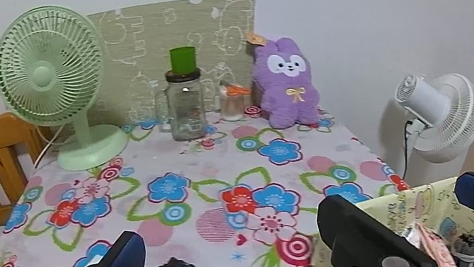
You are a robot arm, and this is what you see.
Q: Nearer to camera: the purple plush bunny at (281, 67), or the green desk fan at (48, 54)?
A: The green desk fan
Q: How wide does the purple plush bunny at (281, 67) measure?
A: 11.7 centimeters
Q: What is the direct line distance between the yellow cartoon-print fabric basket at (433, 206) and the purple plush bunny at (281, 67)?
A: 44.4 centimeters
